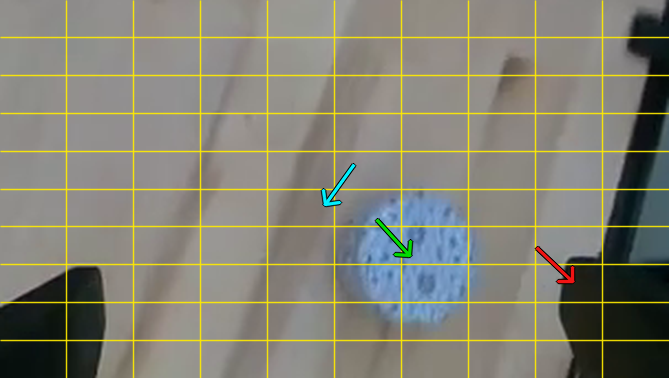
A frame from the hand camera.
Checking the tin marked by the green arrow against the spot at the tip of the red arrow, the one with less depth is the spot at the tip of the red arrow.
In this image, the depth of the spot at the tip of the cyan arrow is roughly 0.37 m.
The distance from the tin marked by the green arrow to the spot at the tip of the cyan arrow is 0.05 m.
